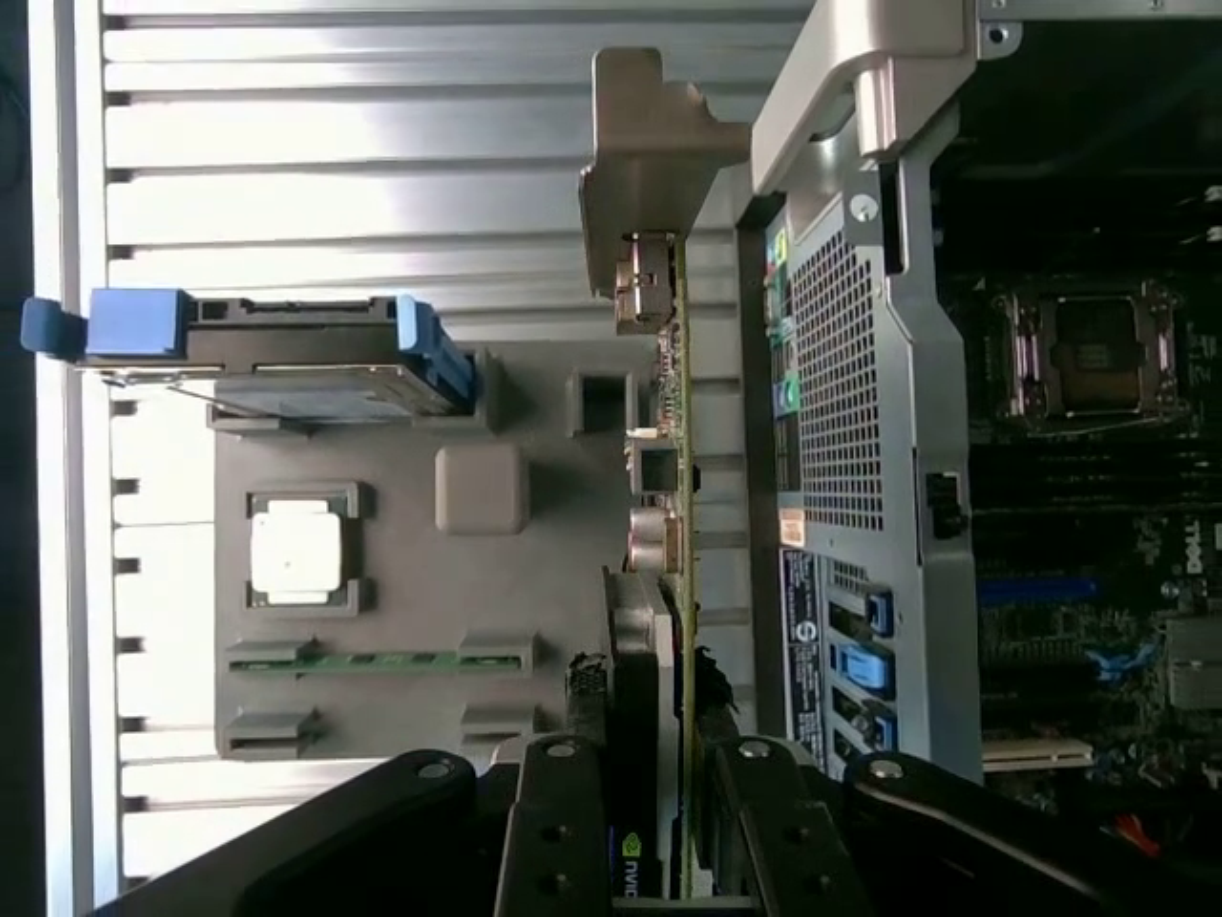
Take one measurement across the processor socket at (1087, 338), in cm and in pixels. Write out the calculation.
Physical size ≈ 7.1 cm
Edge pixels: (1085, 284), (1092, 422)
Size in the image = sqrt((1092 - 1085)^2 + (422 - 284)^2) = 138 px
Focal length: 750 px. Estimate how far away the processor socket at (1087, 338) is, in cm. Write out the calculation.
Depth = focal length * physical size / size in the image = 750 * 7.1 / 138 = 38.6 cm
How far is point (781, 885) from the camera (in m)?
0.074
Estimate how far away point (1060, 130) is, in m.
0.332
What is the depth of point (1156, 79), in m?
0.280
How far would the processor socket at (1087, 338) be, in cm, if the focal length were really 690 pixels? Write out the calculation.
Depth = focal length * physical size / size in the image = 690 * 7.1 / 138 = 35.5 cm
